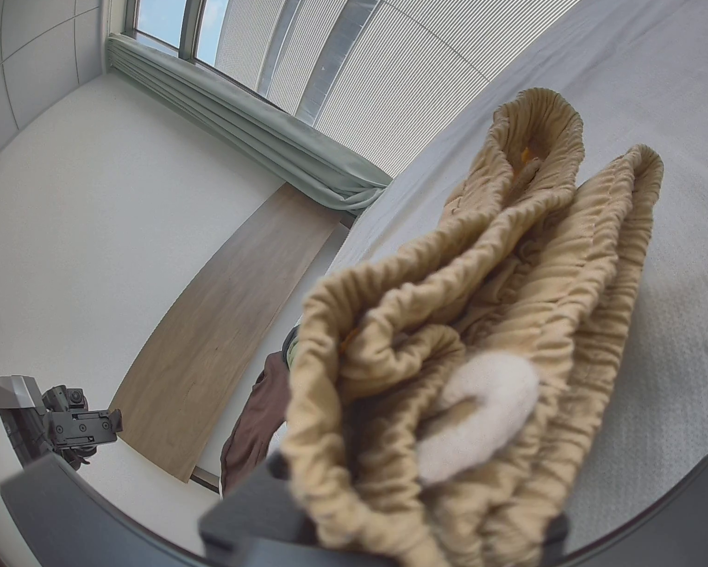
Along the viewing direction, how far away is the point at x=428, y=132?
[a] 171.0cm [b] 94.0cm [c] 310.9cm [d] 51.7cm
b
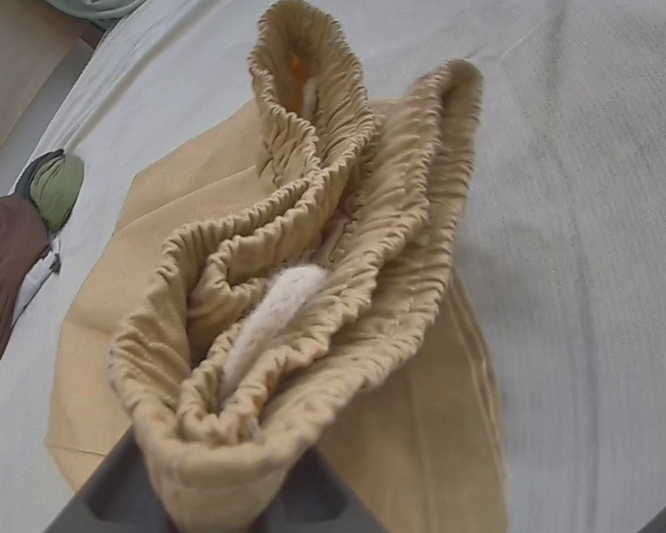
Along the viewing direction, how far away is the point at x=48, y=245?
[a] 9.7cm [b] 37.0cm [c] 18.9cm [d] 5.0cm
b
